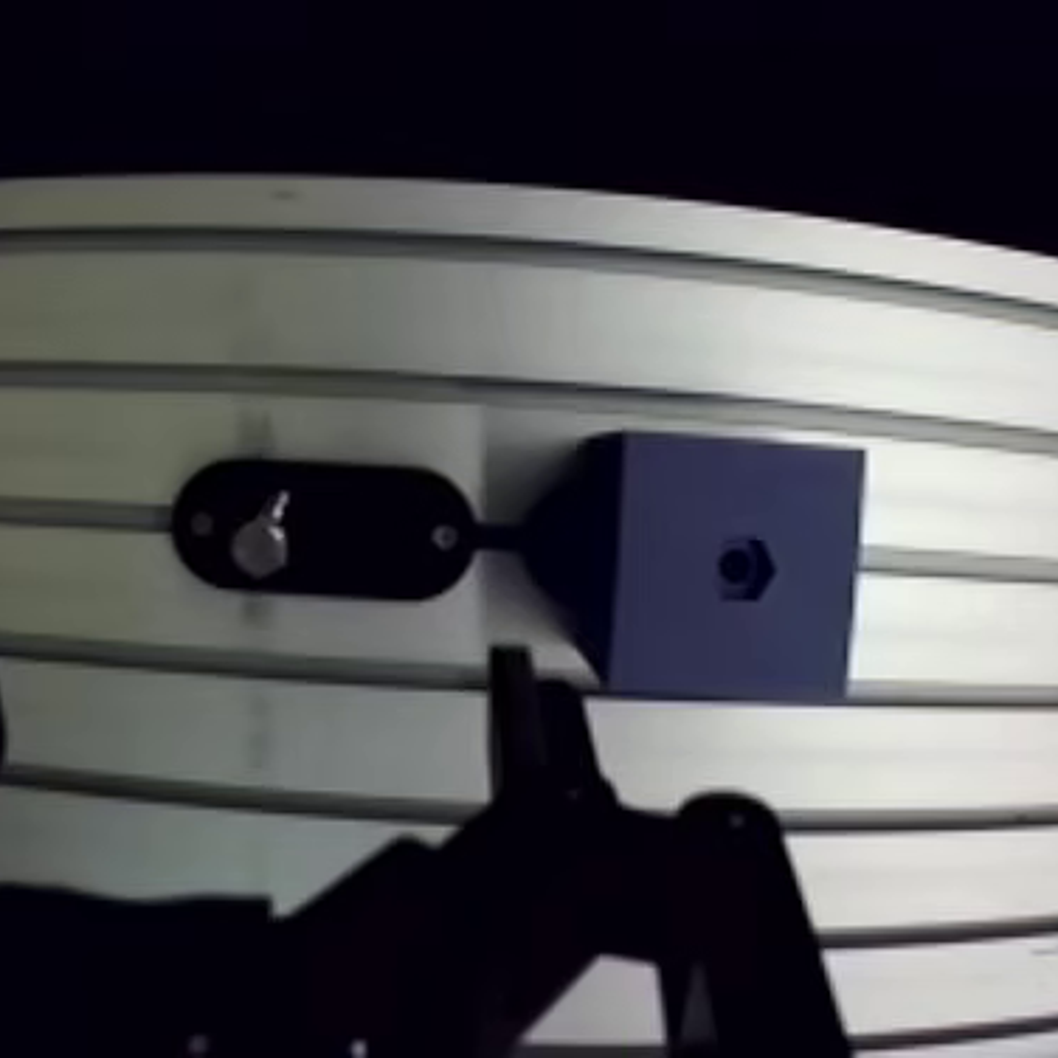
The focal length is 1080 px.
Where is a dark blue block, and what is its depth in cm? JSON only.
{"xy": [693, 530], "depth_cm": 30.1}
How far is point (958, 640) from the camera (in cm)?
37.4
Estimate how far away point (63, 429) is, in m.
0.370
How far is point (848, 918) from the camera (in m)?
0.384
